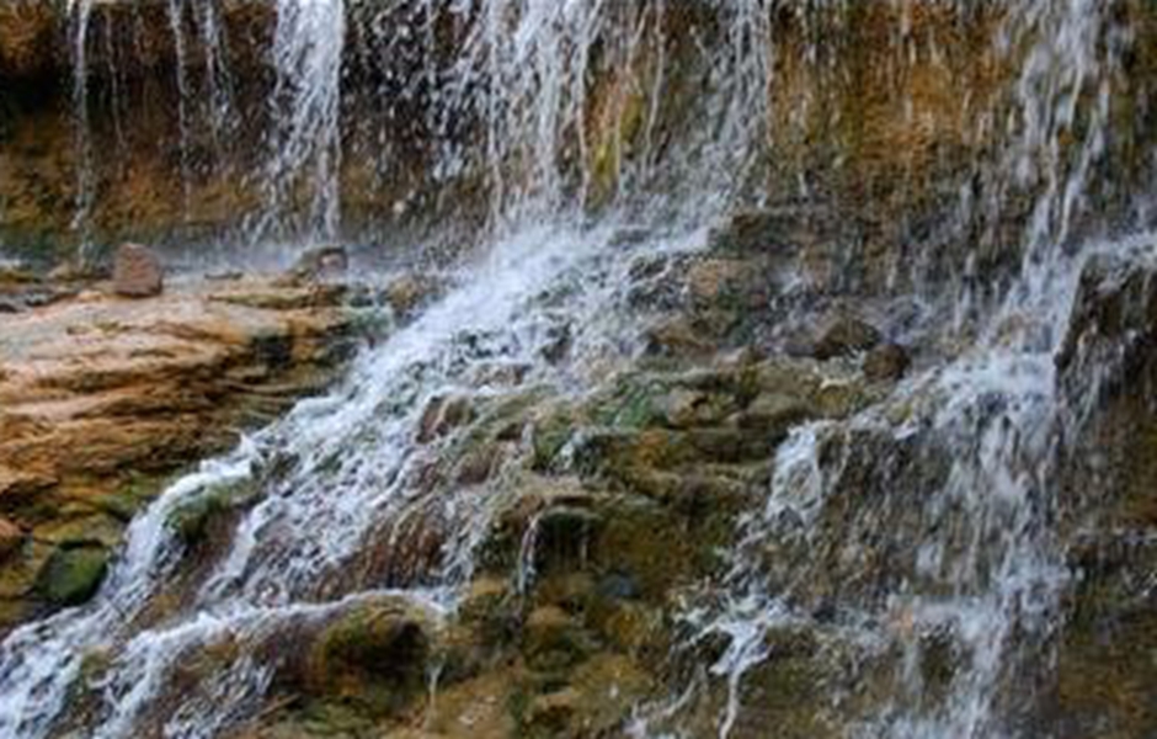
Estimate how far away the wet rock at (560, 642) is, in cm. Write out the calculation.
Edge pixels: (521, 644), (600, 644)
True size ≈ 30.5 cm
Apparent size = 600 − 521 = 79 px
Focal length ≈ 1800 px
Distance from the camera = focal length × true size ÷ apparent size = 1800 × 30.5 ÷ 79 = 694.9 cm
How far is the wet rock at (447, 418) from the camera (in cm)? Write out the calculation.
Edge pixels: (418, 426), (473, 401)
True size ≈ 28.5 cm
Apparent size = √((473 − 418)² + (426 − 401)²) = 60 px
Distance from the camera = focal length × true size ÷ apparent size = 1800 × 28.5 ÷ 60 = 855.0 cm
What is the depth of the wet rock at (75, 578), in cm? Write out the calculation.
Edge pixels: (38, 575), (103, 575)
True size ≈ 30.5 cm
Apparent size = 103 − 38 = 65 px
Distance from the camera = focal length × true size ÷ apparent size = 1800 × 30.5 ÷ 65 = 844.6 cm
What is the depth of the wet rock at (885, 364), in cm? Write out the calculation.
Edge pixels: (863, 362), (909, 362)
True size ≈ 21.3 cm
Apparent size = 909 − 863 = 46 px
Distance from the camera = focal length × true size ÷ apparent size = 1800 × 21.3 ÷ 46 = 833.5 cm
